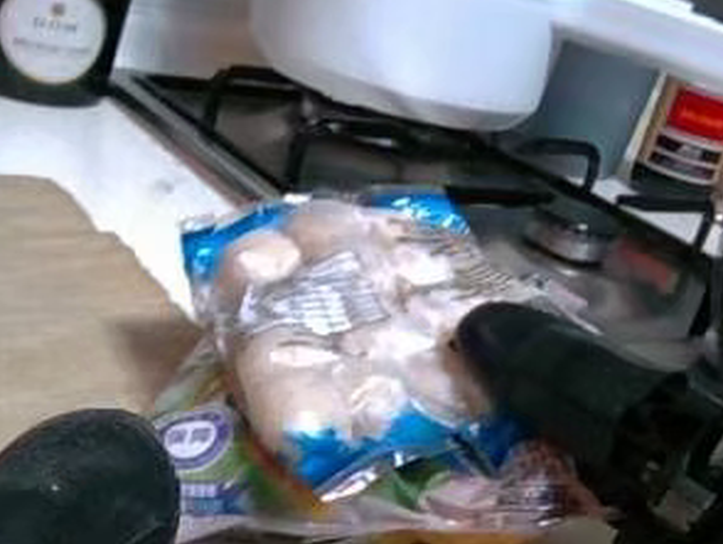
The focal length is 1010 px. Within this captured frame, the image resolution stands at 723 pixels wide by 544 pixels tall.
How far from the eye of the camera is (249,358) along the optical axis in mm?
228

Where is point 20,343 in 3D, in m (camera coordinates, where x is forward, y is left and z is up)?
(0.314, 0.106, -0.023)

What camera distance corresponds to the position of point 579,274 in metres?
0.505

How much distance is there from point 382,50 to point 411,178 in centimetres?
7.1

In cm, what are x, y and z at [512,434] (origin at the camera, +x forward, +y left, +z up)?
(22.7, -3.5, -3.8)

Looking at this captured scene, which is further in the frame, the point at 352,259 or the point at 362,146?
the point at 362,146

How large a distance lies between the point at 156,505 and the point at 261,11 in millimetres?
525

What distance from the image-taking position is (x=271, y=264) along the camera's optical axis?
9.68 inches

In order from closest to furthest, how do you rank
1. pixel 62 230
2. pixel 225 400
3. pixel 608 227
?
pixel 225 400
pixel 62 230
pixel 608 227

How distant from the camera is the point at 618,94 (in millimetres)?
728

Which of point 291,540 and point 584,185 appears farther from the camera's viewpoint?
point 584,185

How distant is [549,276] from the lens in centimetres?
49.1

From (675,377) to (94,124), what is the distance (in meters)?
0.430

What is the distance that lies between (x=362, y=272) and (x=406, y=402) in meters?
0.038

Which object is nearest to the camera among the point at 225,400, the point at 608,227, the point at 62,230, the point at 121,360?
the point at 225,400

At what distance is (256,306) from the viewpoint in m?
0.239

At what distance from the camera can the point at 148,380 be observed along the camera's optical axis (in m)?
0.310

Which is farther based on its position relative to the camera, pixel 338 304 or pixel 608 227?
pixel 608 227

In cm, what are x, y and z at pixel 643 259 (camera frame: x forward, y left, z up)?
(56.1, -15.8, 0.6)

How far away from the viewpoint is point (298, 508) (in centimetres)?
21.7

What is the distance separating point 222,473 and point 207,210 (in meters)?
0.275

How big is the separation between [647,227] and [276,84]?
247 millimetres

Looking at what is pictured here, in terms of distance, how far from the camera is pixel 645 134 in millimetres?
763
